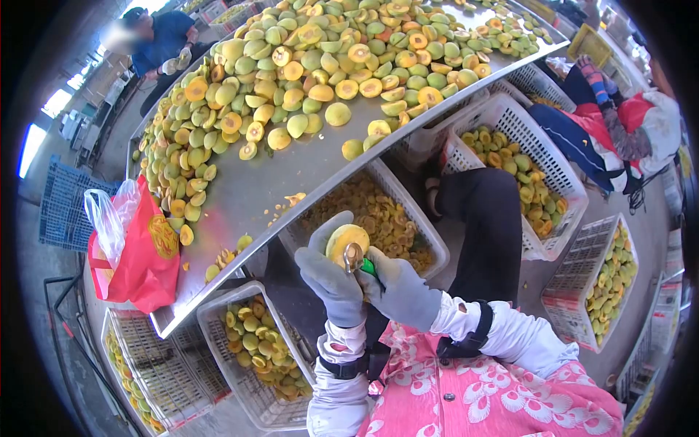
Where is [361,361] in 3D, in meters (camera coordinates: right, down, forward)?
(0.005, 0.202, 0.299)

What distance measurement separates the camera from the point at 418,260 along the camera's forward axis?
2.178ft

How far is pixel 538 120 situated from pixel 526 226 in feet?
1.386

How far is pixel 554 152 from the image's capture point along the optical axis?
550 millimetres

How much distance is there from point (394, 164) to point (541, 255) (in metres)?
0.678

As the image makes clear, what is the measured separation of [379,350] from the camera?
306mm

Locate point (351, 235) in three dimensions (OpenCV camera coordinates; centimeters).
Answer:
(-0.9, 0.8, 25.9)

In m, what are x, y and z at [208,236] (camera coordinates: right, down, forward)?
(-0.410, 0.022, 0.514)

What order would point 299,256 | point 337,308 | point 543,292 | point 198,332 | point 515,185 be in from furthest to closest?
point 198,332 > point 543,292 > point 515,185 > point 337,308 > point 299,256

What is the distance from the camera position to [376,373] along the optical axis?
0.305 metres

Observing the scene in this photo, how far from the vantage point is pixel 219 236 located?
0.505 metres

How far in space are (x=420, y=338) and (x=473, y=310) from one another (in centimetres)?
17.9

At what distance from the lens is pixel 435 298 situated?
0.278 m

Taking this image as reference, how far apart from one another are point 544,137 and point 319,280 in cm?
87.6

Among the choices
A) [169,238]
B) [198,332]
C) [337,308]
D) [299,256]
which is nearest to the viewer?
[299,256]

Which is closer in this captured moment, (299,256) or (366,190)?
(299,256)

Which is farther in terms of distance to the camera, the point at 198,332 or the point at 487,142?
the point at 198,332

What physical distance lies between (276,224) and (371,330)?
0.309 m

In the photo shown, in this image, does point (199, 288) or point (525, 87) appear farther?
point (525, 87)

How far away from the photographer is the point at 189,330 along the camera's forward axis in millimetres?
768

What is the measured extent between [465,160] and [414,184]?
0.993ft

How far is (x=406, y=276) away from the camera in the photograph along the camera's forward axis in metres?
0.271

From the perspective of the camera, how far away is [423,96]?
0.457 m
